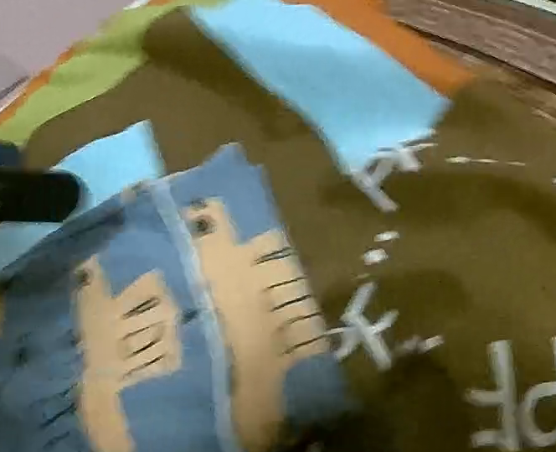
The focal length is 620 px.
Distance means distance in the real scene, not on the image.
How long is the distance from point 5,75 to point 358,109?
0.42 metres

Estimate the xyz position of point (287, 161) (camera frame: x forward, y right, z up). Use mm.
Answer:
(239, 4, 25)

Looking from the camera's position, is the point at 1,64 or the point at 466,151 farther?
the point at 1,64

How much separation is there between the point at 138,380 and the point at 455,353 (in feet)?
0.33

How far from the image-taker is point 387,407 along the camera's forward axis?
15.0cm

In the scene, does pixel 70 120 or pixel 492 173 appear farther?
pixel 70 120

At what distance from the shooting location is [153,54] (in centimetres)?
34.4

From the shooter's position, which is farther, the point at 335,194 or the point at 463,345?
the point at 335,194

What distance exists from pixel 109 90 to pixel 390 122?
0.20m

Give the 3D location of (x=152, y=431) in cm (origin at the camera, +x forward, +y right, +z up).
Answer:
(17.5, -3.6, -6.0)

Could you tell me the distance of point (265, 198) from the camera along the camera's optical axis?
0.751 feet

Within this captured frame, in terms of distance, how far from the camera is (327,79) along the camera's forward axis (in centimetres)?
24.0

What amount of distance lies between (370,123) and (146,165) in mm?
111

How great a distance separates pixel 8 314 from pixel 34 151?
133 millimetres

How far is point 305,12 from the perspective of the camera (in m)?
0.27

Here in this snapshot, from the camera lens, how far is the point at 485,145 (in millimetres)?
188

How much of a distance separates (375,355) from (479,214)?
53mm

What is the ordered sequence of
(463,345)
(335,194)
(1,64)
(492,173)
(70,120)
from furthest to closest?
(1,64)
(70,120)
(335,194)
(492,173)
(463,345)

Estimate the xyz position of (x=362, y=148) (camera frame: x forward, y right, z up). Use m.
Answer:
(0.220, 0.030, 0.027)

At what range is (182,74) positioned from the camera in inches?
12.57

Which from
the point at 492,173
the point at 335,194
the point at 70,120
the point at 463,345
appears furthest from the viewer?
the point at 70,120

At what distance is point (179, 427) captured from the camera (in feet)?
0.56

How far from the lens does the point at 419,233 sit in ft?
0.60
